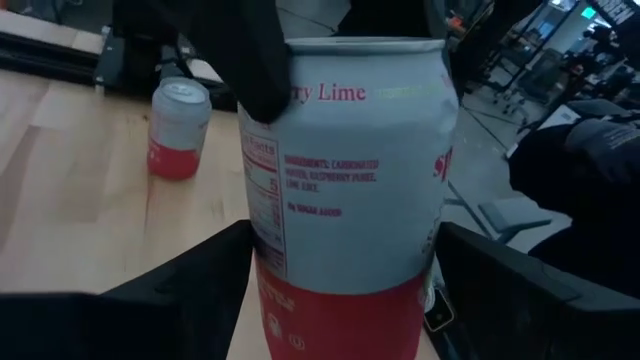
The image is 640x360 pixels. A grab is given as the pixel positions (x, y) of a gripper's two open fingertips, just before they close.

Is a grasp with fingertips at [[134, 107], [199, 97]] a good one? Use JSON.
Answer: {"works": true}

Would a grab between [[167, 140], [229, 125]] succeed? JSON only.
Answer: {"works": false, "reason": "misses"}

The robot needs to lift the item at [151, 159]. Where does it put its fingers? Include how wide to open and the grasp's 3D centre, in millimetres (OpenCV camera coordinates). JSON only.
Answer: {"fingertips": [[142, 103], [218, 119]], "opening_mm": 86, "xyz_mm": [-171, -87, 393]}

